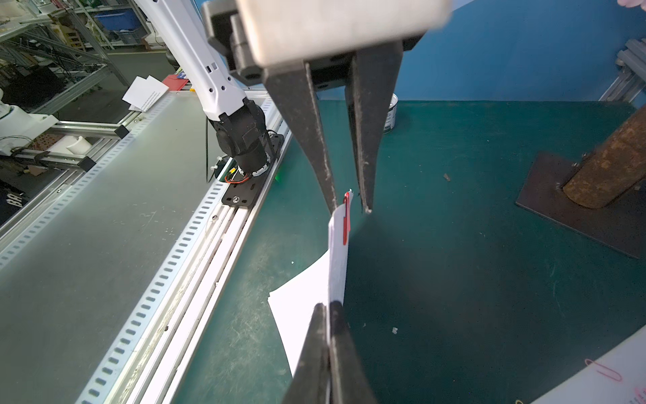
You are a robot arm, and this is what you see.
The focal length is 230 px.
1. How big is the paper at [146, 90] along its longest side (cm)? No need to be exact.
approx. 14 centimetres
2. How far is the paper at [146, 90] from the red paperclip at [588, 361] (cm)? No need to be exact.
approx. 118 centimetres
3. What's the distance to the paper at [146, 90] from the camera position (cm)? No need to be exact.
approx. 79 centimetres
